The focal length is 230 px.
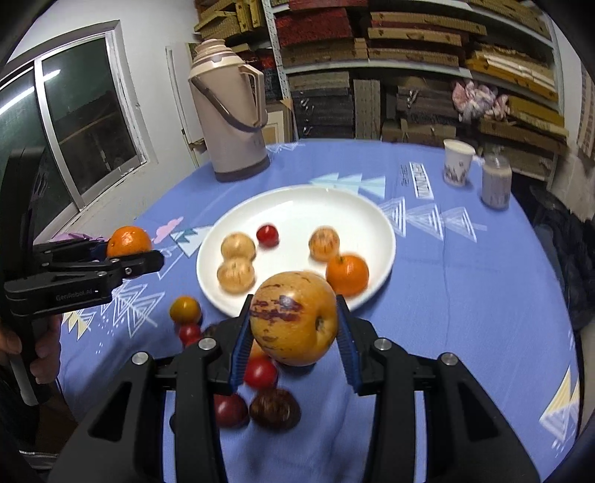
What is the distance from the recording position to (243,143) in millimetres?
507

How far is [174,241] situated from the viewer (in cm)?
39.7

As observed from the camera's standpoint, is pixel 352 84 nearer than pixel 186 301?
No

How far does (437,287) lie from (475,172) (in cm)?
41.2

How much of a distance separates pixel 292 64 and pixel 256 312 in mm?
1511

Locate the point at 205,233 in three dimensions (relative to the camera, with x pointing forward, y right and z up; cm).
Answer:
(39.5, -16.3, 2.0)

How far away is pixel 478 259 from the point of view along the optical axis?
0.788 feet

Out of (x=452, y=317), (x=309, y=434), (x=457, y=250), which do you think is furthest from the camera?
(x=457, y=250)

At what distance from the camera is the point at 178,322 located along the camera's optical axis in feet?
0.751

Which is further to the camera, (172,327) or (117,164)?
(117,164)

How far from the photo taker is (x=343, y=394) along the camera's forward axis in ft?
0.548

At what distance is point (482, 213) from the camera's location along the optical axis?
12.06 inches

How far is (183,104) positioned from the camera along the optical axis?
126.1 centimetres

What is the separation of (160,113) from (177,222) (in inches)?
49.38

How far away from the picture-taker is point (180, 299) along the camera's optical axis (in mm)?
238

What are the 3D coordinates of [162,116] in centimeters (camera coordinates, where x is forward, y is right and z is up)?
(116.8, -88.6, 85.7)

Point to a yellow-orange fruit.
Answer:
[185,309]

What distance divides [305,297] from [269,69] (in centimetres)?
165.6
